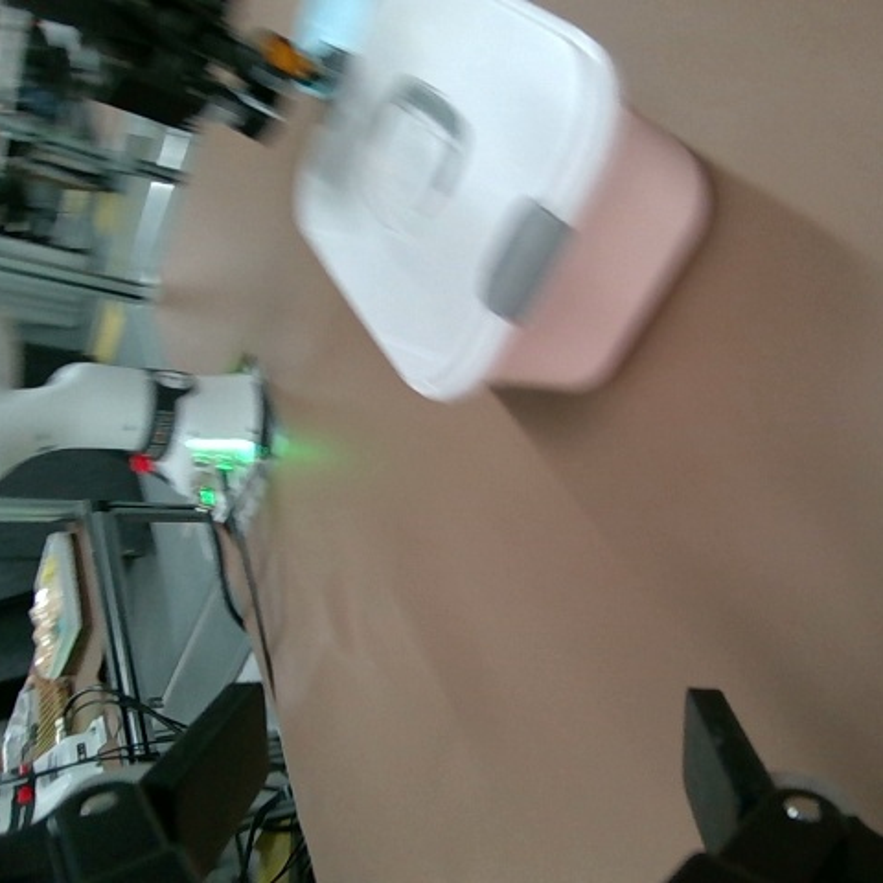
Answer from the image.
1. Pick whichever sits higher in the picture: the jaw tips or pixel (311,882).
The jaw tips.
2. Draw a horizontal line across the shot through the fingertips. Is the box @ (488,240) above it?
Yes.
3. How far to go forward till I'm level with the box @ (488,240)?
27.8cm.
